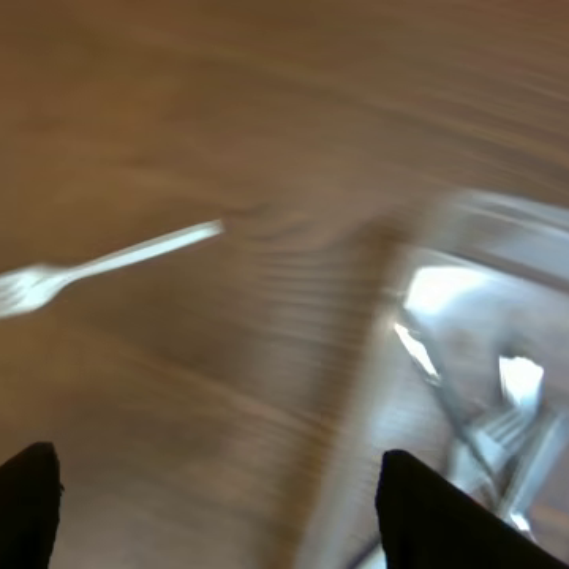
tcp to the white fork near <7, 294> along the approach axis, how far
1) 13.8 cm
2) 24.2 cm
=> 2
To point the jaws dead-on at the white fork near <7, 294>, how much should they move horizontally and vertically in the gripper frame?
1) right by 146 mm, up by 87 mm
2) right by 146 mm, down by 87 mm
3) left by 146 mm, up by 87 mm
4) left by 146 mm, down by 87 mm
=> 4
